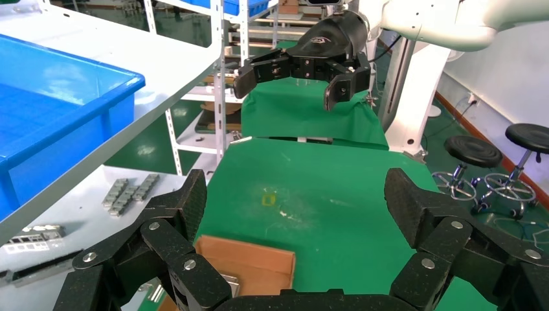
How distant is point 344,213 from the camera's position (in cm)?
64.9

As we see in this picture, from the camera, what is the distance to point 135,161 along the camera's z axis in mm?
2221

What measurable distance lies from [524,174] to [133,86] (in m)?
2.922

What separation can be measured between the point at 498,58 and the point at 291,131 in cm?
263.0

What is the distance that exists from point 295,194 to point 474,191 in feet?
6.335

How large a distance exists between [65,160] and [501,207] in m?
2.557

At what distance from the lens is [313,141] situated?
58.93 inches

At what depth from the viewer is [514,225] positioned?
1.881 meters

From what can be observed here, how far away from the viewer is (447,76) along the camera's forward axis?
3.621 metres

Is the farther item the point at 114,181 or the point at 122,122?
the point at 114,181

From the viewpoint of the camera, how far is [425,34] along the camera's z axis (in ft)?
1.707

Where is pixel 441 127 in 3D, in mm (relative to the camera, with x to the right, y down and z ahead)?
(1837, -343, 3101)

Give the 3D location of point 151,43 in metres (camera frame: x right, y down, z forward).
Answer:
(-0.282, -0.262, 0.636)

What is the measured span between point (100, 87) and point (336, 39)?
0.322m

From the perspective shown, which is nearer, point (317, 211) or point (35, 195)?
point (35, 195)

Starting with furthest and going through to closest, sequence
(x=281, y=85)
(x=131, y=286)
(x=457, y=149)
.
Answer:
(x=457, y=149)
(x=281, y=85)
(x=131, y=286)

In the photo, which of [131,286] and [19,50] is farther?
[19,50]

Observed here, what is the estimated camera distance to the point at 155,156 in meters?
2.294

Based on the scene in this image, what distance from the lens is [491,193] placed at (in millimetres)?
2032

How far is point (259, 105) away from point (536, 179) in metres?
2.270

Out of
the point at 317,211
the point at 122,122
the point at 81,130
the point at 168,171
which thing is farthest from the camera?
the point at 168,171

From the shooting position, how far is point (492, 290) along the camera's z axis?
9.8 cm

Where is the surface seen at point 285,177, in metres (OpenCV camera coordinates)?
(0.026, 0.049, 0.756)
